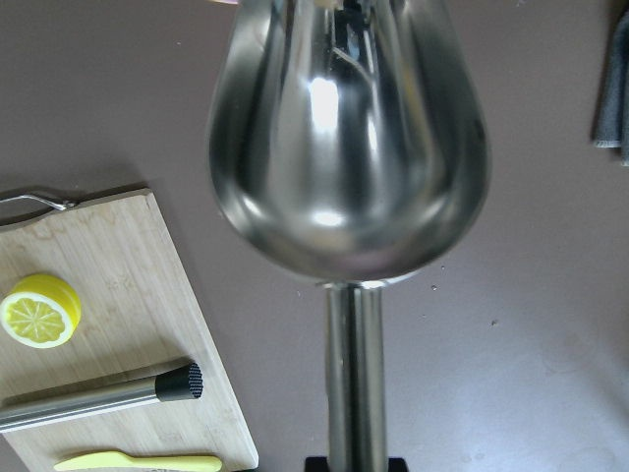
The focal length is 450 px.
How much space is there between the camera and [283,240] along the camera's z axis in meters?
0.13

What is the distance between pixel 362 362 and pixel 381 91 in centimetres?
7.1

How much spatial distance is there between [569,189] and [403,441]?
1.045 feet

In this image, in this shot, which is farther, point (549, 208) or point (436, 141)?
point (549, 208)

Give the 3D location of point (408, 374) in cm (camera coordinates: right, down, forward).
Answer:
(9.5, 14.3, 46.6)

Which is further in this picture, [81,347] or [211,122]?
[81,347]

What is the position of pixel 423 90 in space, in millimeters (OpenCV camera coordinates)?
(31, -41, 130)

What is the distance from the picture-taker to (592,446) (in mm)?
528

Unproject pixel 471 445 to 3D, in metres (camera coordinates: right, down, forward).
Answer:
(0.177, 0.241, 0.517)

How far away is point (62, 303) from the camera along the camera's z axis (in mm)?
373

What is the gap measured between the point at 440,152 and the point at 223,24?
249mm

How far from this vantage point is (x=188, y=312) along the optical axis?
1.327 feet

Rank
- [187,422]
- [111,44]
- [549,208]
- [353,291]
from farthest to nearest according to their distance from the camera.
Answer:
[187,422] > [549,208] > [111,44] > [353,291]

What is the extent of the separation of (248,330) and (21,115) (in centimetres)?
25.8

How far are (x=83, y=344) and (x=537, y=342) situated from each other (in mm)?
436

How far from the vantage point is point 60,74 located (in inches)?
12.98

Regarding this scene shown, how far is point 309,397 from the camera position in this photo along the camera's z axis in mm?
475

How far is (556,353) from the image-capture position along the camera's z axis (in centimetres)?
46.4

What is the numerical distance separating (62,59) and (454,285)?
14.53 inches

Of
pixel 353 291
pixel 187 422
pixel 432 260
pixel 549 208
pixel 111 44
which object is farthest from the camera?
pixel 187 422

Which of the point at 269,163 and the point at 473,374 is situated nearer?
the point at 269,163

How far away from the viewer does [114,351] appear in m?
0.42

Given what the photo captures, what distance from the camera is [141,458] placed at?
47.7 cm
